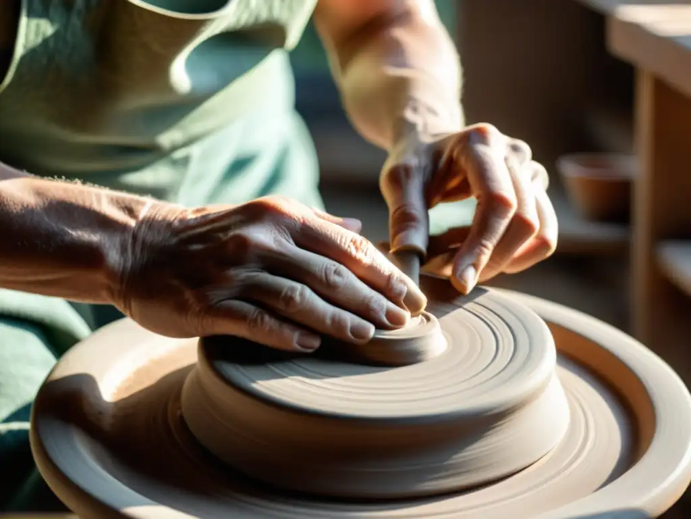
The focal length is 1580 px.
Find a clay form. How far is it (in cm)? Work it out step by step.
Pixel: (386, 409)
Endpoints: (190, 429), (563, 393)
Size in the image = √((563 − 190)² + (429 − 393)²) = 375 px
Physical size ≈ 22.0 cm
Distance from the camera = focal length × physical size / size in the image = 1580 × 22.0 / 375 = 92.7 cm
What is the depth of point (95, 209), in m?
0.990
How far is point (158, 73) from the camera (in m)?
1.154
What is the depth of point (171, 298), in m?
0.954
